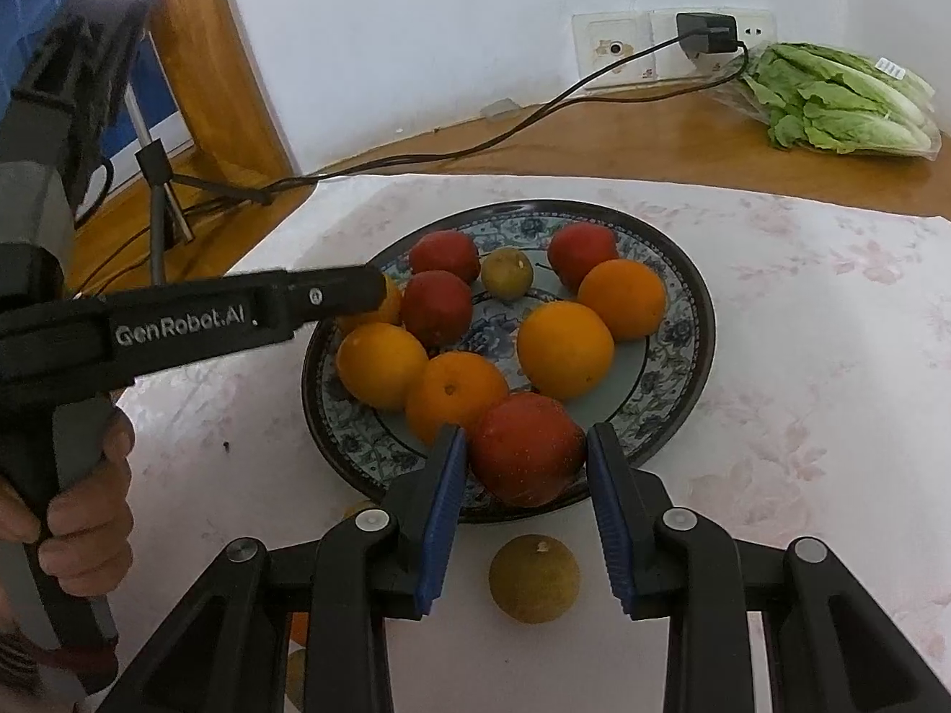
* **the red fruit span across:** 0.029 m
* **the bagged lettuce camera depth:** 0.267 m
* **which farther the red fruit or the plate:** the plate
